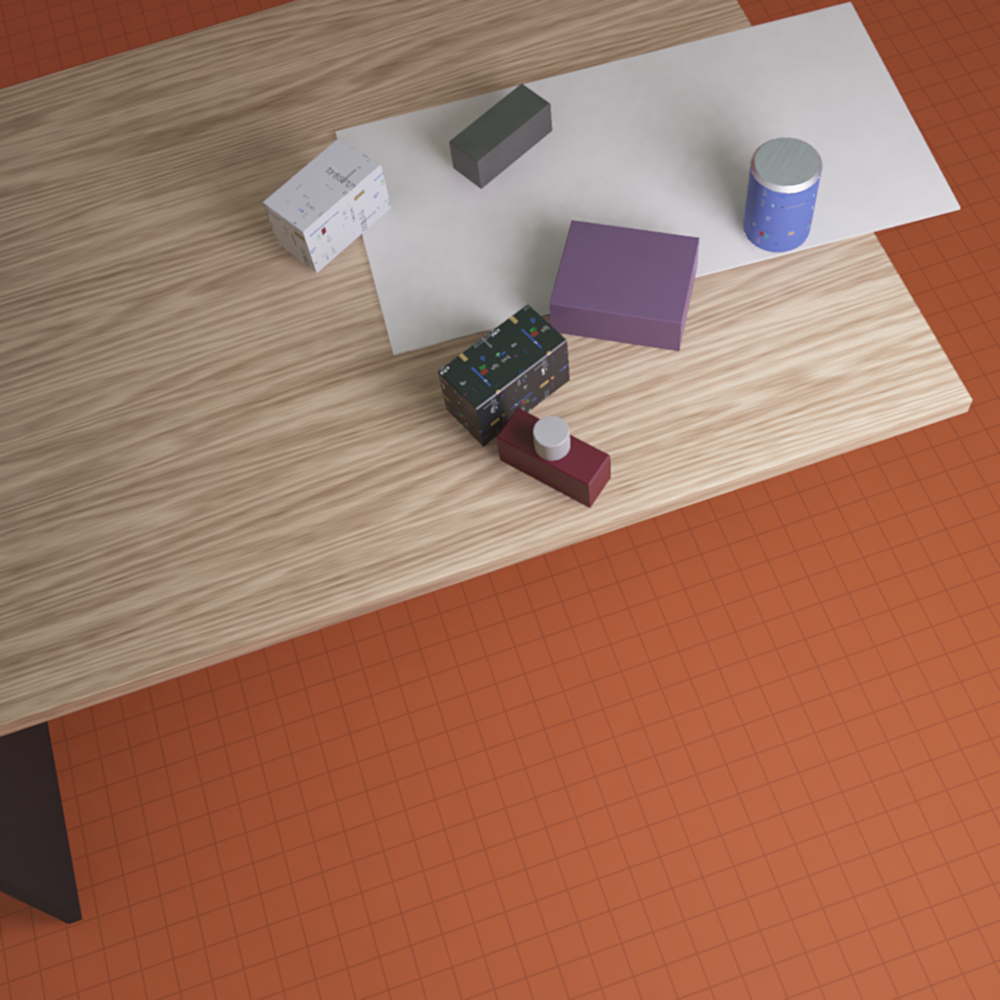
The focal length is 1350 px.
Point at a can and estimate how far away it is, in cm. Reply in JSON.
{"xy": [781, 194], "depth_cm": 140.2}
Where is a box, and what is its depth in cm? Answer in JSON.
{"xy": [505, 374], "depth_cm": 136.1}
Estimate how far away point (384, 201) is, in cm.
154.8
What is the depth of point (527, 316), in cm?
139.1
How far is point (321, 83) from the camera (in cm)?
166.8
